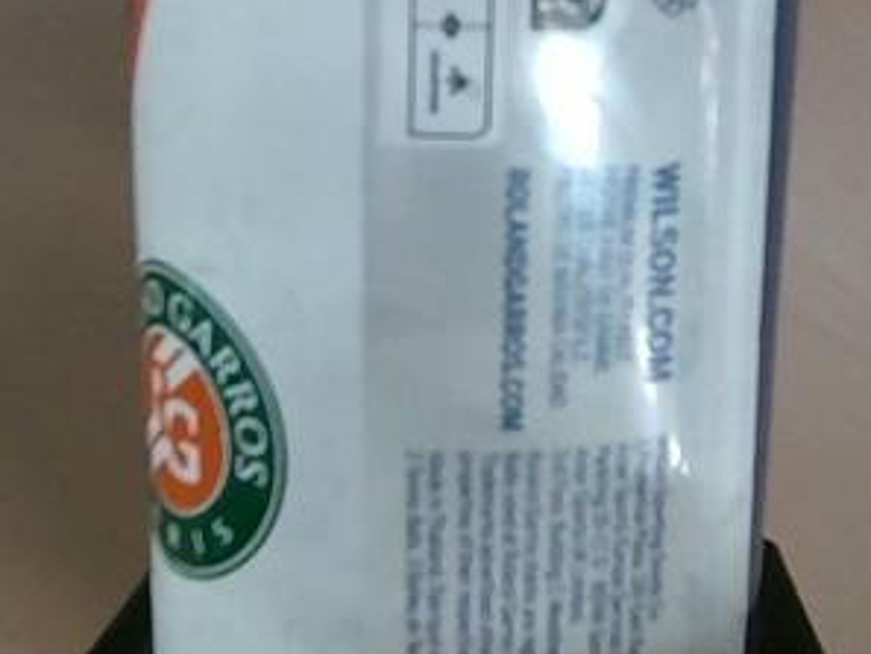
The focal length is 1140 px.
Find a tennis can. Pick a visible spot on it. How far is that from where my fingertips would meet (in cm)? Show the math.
Where the fingertips would meet: pixel (471, 590), depth ≈ 16.4 cm
Tennis can: pixel (467, 174), depth ≈ 9.4 cm
Forward = object depth − fingertip depth = 9.4 − 16.4 = -7.0 cm
Right of the fingertips ≈ 0.4 cm
Down from the fingertips ≈ -6.0 cm
Straight-line distance = √(forward² + right² + down²) = √((-7.0)² + 0.4² + (-6.0)²) = 9.2 cm
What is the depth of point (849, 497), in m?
0.227
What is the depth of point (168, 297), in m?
0.102
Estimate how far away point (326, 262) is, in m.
0.095
